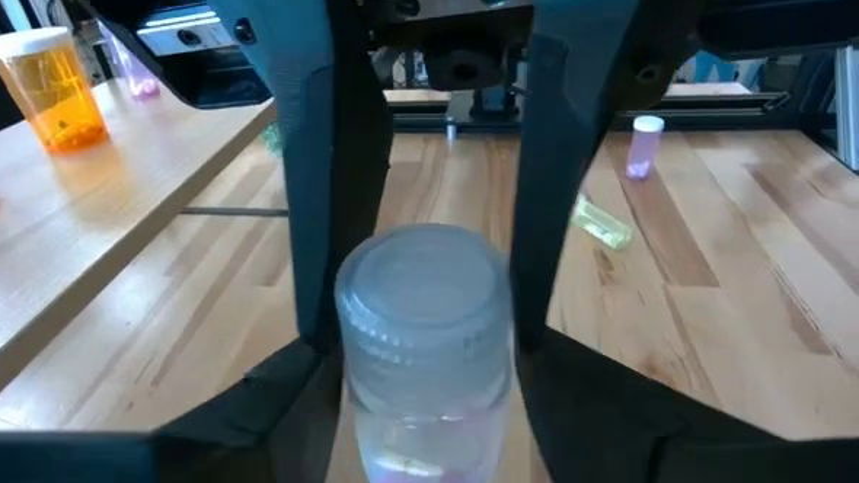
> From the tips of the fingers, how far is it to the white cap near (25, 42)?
308 mm
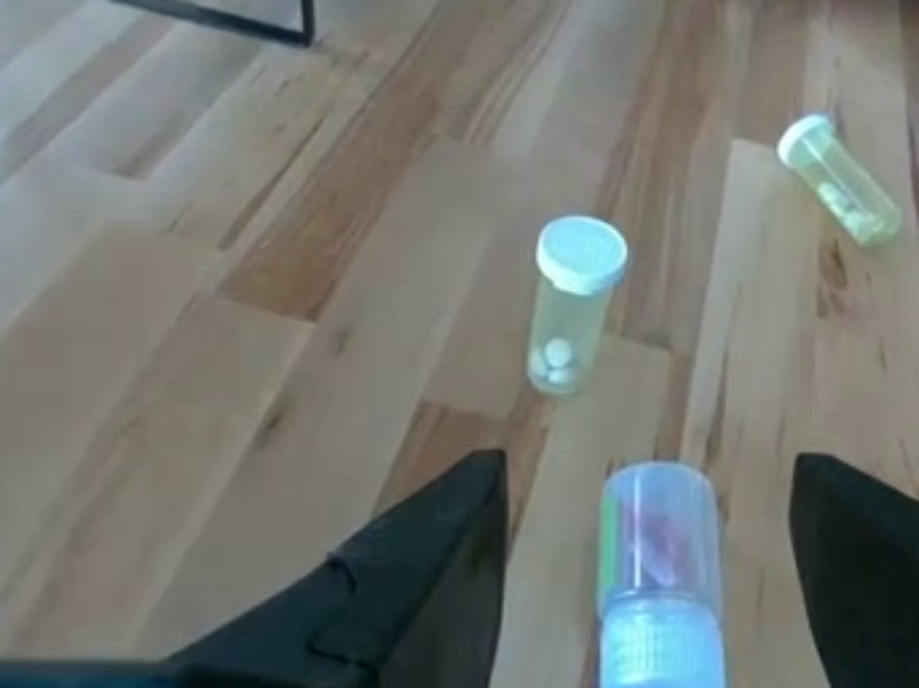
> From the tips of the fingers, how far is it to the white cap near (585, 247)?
157 mm
